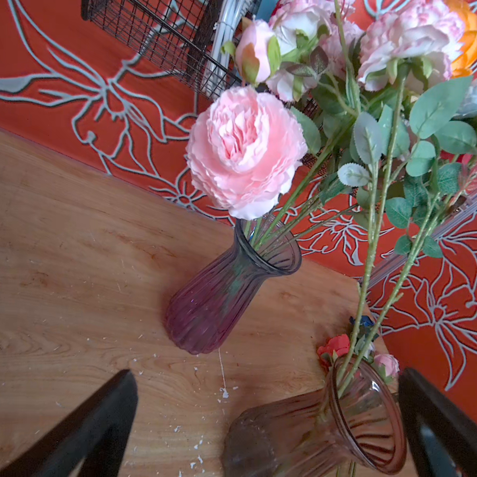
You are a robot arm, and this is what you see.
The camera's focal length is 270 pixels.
Operator: which way to nudge the arm for the vase at (207, 307), left or right
Tell me briefly.
Robot: The side of the gripper that the vase at (207, 307) is on is the left.
